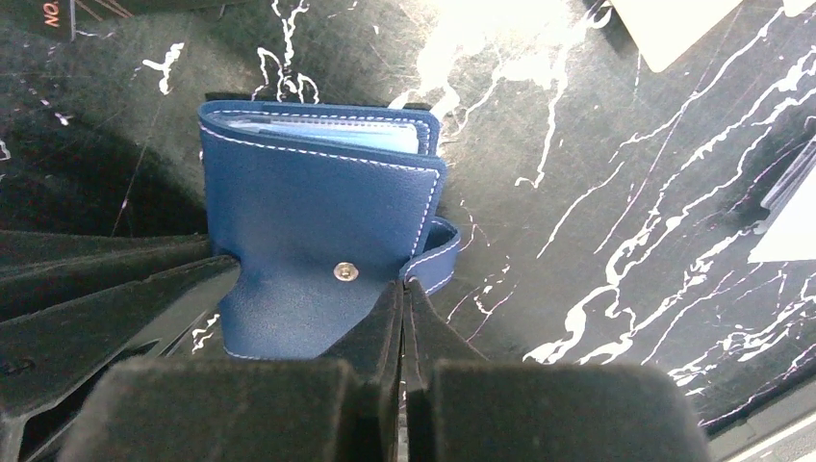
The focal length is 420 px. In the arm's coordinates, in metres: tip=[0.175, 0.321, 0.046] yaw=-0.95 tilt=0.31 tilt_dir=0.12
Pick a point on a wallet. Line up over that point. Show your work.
Wallet: at (324, 173)
Going straight down, the gripper lands at: (400, 275)
Error right in the picture: about -0.023 m
Error up in the picture: about 0.042 m
Picture right, in the arm's axes = (cos(yaw), sin(yaw)) = (cos(-0.95), sin(-0.95)) = (0.582, -0.813)
Picture up, in the arm's axes = (-sin(yaw), cos(yaw)) = (0.813, 0.582)
Move = error right * picture right + error up * picture up = -0.023 * (0.582, -0.813) + 0.042 * (0.813, 0.582) = (0.021, 0.043) m
New position = tip + move = (0.175, 0.321) + (0.021, 0.043) = (0.196, 0.364) m
Length of the move = sqrt(0.021^2 + 0.043^2) = 0.048 m
Already lined up (within 0.02 m)? 0.048 >= 0.02, so no
